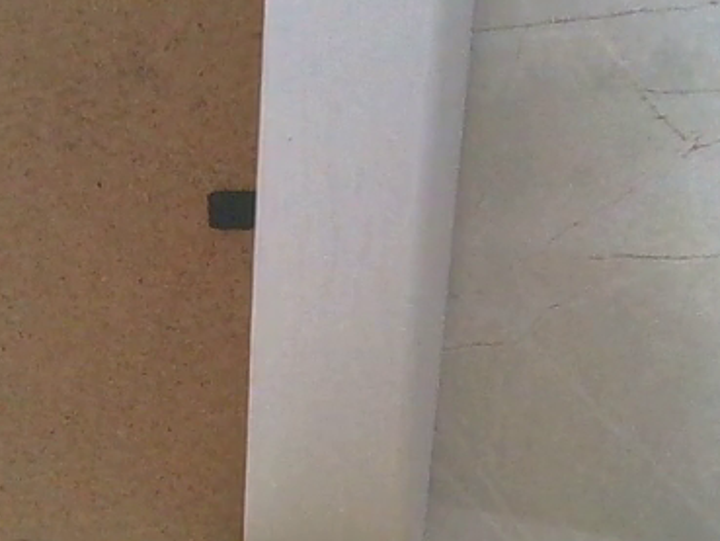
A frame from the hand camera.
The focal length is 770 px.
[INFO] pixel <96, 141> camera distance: 0.112 m
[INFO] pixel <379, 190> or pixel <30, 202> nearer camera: pixel <379, 190>
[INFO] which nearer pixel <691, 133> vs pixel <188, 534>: pixel <691, 133>
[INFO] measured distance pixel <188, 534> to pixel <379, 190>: 0.068 m
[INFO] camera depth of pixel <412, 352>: 0.086 m
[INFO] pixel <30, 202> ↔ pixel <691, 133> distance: 0.093 m
